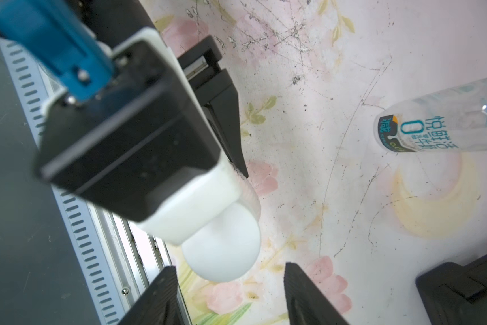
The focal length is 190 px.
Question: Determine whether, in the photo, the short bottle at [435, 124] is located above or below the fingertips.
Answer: above

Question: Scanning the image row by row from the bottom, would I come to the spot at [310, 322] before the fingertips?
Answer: yes

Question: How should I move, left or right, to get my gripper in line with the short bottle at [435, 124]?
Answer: right

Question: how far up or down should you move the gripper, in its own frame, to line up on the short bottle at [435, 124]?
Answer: 3.2 centimeters up

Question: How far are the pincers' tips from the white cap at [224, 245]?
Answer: 2.1 centimeters

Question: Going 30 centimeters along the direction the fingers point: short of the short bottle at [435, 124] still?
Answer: no

